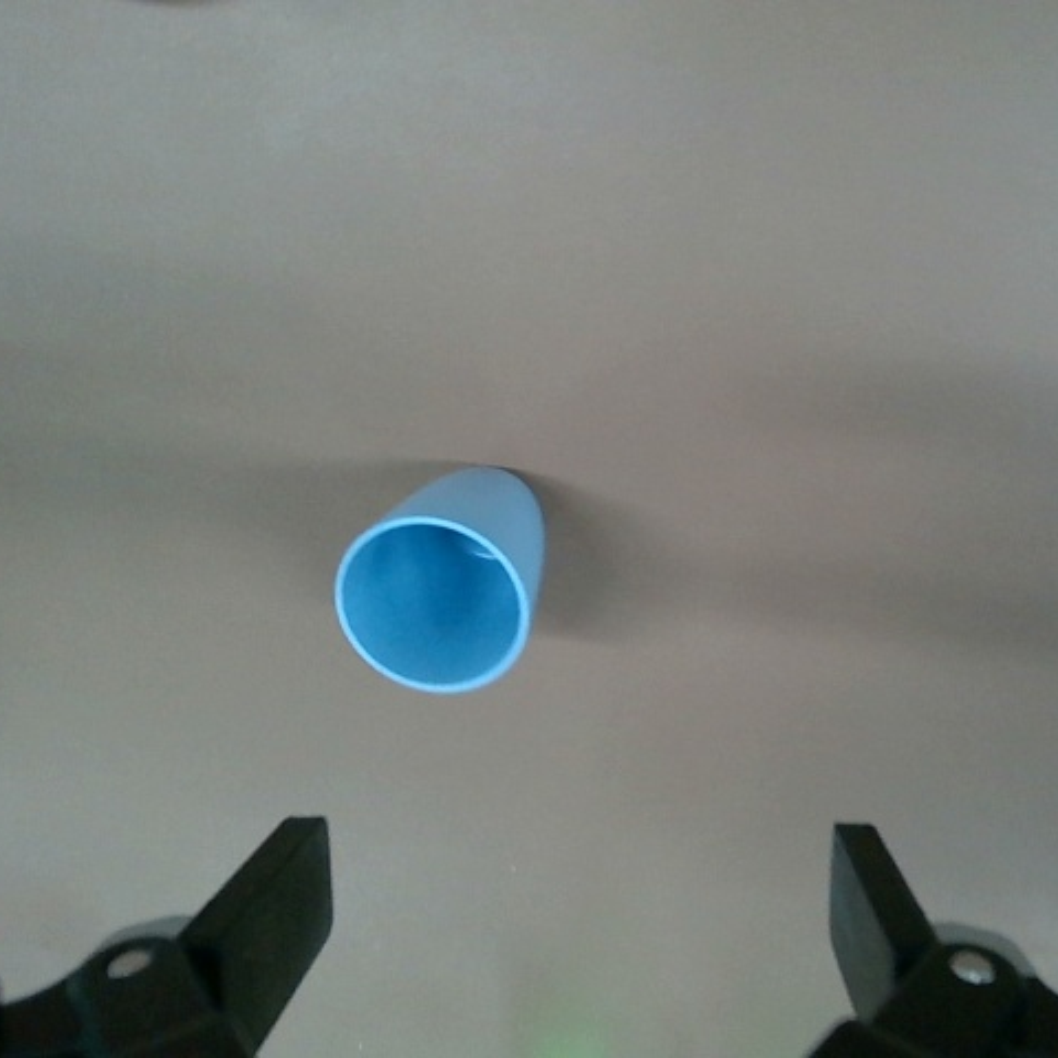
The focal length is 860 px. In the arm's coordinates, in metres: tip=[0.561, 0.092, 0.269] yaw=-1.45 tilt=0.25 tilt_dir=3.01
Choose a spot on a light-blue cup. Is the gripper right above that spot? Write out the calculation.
Light-blue cup: pixel (441, 578)
Spot straight below the gripper: (651, 459)
Gap right in the picture ≈ -0.100 m
Gap up in the picture ≈ -0.051 m
Picture right, in the arm's axes = (cos(yaw), sin(yaw)) = (cos(-1.45), sin(-1.45)) = (0.121, -0.993)
Picture up, in the arm's axes = (-sin(yaw), cos(yaw)) = (0.993, 0.121)
Move = gap right × picture right + gap up × picture up = -0.100 × (0.121, -0.993) + (-0.051) × (0.993, 0.121) = (-0.063, 0.093) m
Goal = tip + move = (0.561, 0.092) + (-0.063, 0.093) = (0.498, 0.185) m
Length of the move = √((-0.063)² + 0.093²) = 0.112 m
Lined up (within 0.02 m)? 0.112 ≥ 0.02, so no
